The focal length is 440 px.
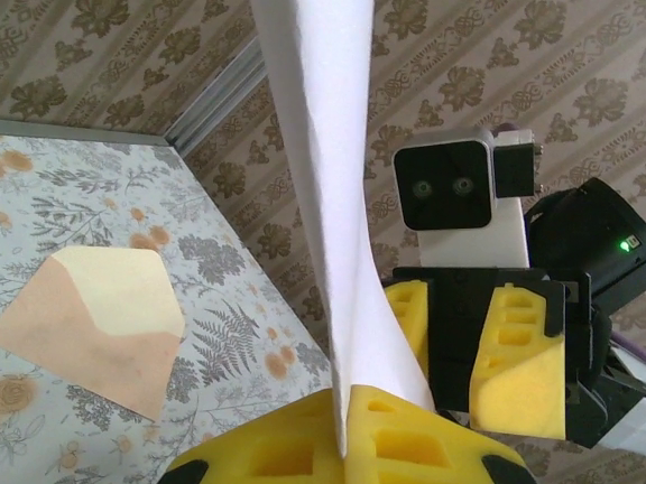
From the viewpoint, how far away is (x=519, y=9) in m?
0.625

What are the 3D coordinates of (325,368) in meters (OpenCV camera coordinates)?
(0.005, 0.207, 0.713)

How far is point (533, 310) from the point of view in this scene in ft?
0.508

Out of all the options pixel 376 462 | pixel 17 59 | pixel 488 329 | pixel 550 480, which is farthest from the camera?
pixel 550 480

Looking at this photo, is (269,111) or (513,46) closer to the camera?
(513,46)

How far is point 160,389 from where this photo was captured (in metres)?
0.444

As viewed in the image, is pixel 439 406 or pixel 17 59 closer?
pixel 439 406

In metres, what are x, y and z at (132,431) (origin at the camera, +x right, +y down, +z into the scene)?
(-0.172, 0.172, 0.393)

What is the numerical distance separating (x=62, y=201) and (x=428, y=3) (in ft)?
1.896

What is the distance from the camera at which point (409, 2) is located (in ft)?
2.196

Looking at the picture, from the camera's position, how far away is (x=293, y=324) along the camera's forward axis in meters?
0.715

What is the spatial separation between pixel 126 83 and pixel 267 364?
1.439 ft

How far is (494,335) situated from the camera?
0.145 m

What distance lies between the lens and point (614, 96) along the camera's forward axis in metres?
0.606

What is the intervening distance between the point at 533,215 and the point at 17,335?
0.411 meters

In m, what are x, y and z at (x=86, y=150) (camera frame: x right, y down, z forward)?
(-0.311, -0.120, 0.583)

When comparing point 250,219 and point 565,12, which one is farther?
point 250,219

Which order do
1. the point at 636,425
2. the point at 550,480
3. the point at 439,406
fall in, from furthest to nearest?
the point at 550,480 → the point at 636,425 → the point at 439,406

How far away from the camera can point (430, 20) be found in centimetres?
66.5

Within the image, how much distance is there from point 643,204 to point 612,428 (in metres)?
0.471

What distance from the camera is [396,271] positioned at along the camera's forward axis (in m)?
0.216

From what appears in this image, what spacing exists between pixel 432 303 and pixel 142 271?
1.376 ft
